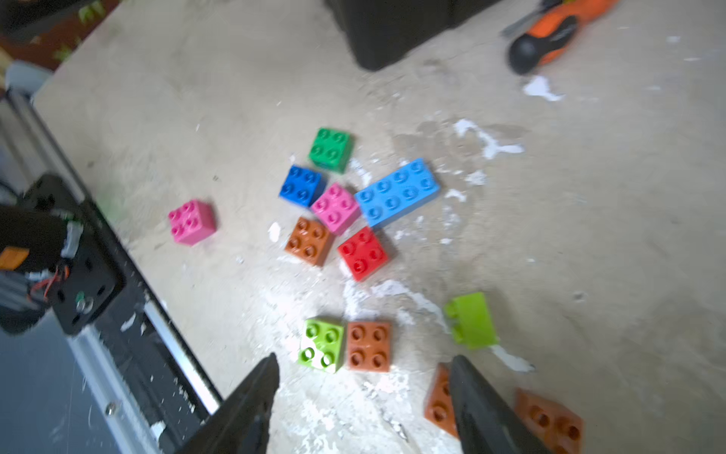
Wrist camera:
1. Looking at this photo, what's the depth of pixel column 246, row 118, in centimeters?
Roughly 28.8 cm from the viewpoint.
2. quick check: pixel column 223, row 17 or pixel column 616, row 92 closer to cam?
Pixel column 616, row 92 is closer.
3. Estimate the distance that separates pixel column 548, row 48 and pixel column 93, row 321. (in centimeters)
Looks like 49.1 cm.
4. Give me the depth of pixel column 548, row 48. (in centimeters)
Around 20.9 cm.
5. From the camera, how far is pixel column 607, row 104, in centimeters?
The depth is 21.3 cm.
